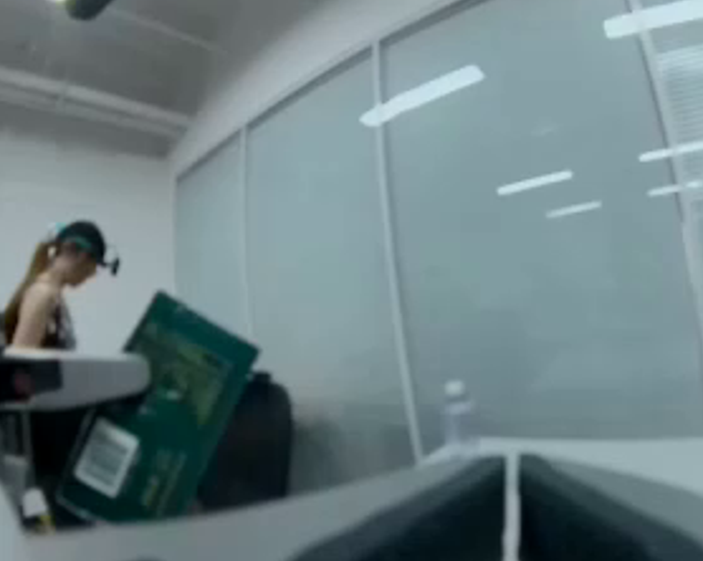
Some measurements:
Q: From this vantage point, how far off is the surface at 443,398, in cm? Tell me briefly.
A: The surface at 443,398 sits 138 centimetres from the camera.
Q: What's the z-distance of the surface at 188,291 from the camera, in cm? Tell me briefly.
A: From where the picture was taken, the surface at 188,291 is about 302 centimetres away.
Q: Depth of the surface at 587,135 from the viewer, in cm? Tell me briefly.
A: The surface at 587,135 is at a depth of 98 centimetres.
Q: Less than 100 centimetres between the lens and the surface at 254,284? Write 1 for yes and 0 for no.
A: 0
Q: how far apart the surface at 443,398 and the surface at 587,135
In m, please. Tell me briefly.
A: As the crow flies, the surface at 443,398 to the surface at 587,135 is 1.07 metres.
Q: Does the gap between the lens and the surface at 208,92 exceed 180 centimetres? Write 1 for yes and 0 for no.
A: 1
